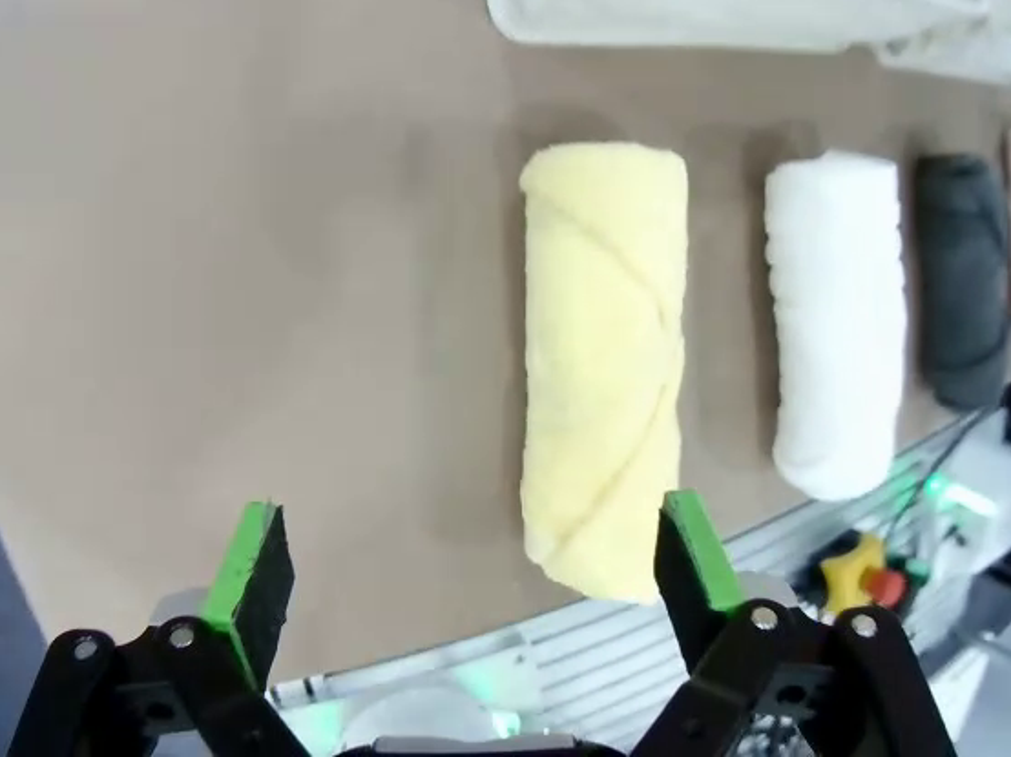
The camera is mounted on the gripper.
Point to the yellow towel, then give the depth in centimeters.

(604, 363), 29 cm

